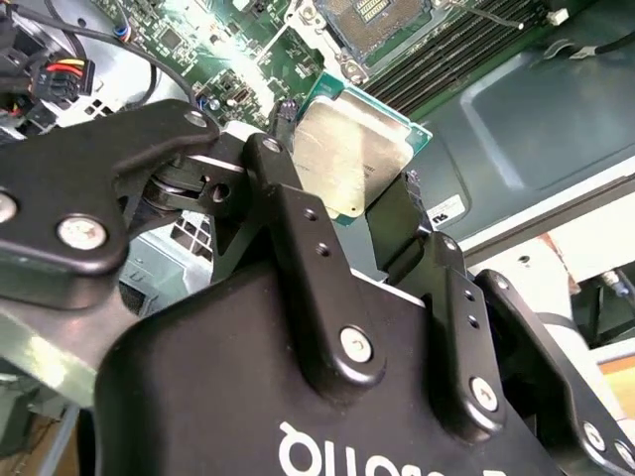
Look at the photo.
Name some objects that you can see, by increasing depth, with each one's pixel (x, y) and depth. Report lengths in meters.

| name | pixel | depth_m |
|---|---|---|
| black cable connector | [69, 78] | 0.213 |
| green motherboard | [240, 58] | 0.282 |

